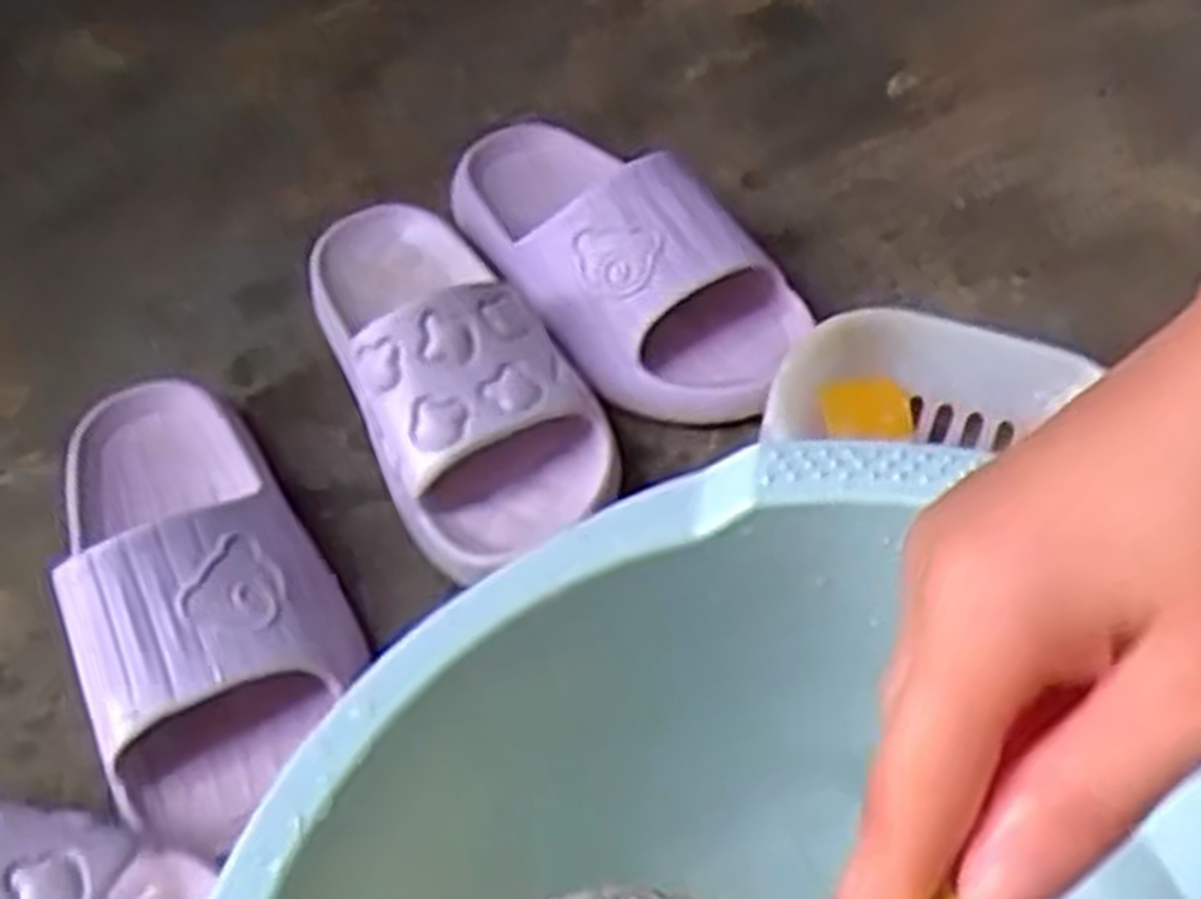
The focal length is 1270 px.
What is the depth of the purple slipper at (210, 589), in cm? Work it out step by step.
Opposite edges: (96, 403), (229, 849)
Actual span across the view ≈ 20.3 cm
Apparent span = √((229 − 96)² + (849 − 403)²) = 465 px
Depth = focal length × actual span ÷ apparent span = 1270 × 20.3 ÷ 465 = 55.4 cm
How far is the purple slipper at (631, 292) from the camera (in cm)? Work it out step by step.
Opposite edges: (502, 128), (760, 414)
Actual span across the view ≈ 20.3 cm
Apparent span = √((760 − 502)² + (414 − 128)²) = 385 px
Depth = focal length × actual span ÷ apparent span = 1270 × 20.3 ÷ 385 = 67.0 cm
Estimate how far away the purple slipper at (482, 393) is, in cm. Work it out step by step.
Opposite edges: (349, 214), (542, 541)
Actual span across the view ≈ 18.6 cm
Apparent span = √((542 − 349)² + (541 − 214)²) = 380 px
Depth = focal length × actual span ÷ apparent span = 1270 × 18.6 ÷ 380 = 62.2 cm
